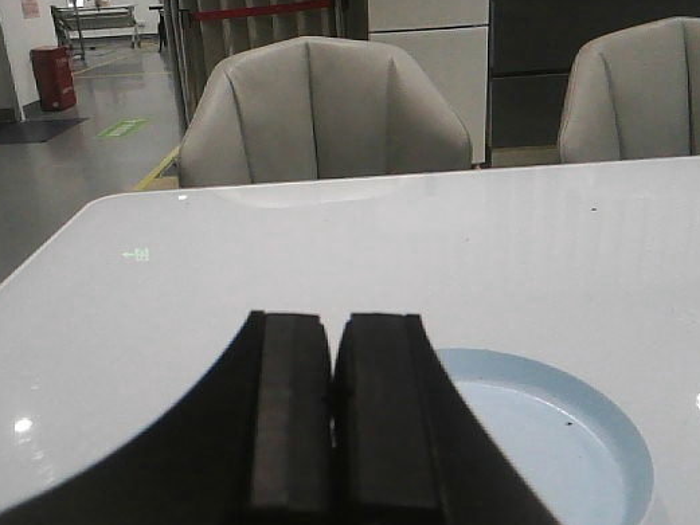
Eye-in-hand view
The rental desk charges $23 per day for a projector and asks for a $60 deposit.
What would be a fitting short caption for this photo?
Gripper above a glossy white table
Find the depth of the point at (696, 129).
About 108.1 centimeters
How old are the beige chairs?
Can't tell from the photo
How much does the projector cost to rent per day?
$23
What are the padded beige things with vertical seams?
Chairs
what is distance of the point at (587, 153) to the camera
About 100.9 centimeters
